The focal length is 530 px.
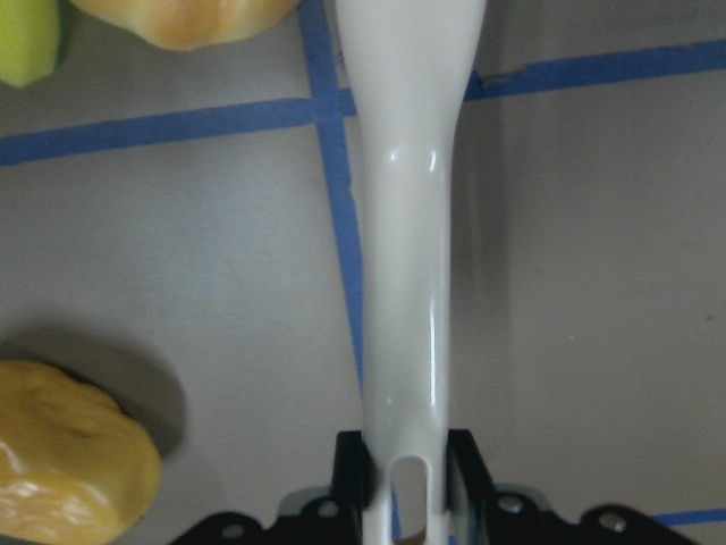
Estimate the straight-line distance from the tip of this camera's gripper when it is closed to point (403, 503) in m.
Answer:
0.111

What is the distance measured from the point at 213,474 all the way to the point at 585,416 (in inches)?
7.35

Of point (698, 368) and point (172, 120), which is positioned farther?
point (698, 368)

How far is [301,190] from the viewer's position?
0.661ft

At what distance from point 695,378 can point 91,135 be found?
0.908 feet

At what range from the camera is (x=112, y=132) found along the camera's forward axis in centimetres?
19.1

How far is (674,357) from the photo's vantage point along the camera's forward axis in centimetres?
23.8

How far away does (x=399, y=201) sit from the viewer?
13.2 centimetres

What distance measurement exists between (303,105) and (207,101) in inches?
1.34

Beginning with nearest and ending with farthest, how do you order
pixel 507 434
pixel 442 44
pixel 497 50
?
1. pixel 442 44
2. pixel 497 50
3. pixel 507 434

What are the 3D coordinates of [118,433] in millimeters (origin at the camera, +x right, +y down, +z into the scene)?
(-105, 68, 225)

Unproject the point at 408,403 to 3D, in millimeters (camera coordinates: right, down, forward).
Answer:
(12, 33, 136)

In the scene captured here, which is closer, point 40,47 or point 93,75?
point 40,47

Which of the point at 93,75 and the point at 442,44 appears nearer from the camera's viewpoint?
the point at 442,44

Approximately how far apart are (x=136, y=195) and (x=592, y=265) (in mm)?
184

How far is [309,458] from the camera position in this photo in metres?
0.263

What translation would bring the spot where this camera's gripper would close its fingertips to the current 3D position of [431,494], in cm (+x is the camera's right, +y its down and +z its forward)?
(0.6, 0.1, -2.1)

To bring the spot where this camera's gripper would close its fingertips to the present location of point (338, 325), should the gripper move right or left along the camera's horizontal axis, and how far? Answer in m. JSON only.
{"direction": "left", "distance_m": 0.023}

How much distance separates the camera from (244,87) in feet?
0.605

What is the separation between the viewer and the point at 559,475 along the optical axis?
27.0cm

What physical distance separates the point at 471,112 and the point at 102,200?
0.468 feet

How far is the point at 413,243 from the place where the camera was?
0.133 m

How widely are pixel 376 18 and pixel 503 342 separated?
153 millimetres

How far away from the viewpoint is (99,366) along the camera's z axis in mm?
239

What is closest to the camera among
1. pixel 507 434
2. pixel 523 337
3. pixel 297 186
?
pixel 297 186

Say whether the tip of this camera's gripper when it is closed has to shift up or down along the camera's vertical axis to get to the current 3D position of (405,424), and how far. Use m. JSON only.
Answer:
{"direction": "up", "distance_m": 0.019}

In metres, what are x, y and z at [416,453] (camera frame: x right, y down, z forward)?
(0.014, 0.047, 0.137)
